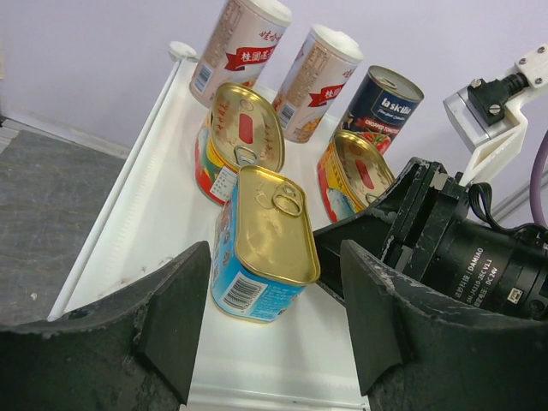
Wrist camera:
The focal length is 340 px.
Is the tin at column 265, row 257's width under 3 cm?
No.
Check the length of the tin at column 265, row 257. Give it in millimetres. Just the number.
100
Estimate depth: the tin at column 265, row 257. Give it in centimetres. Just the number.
18.3
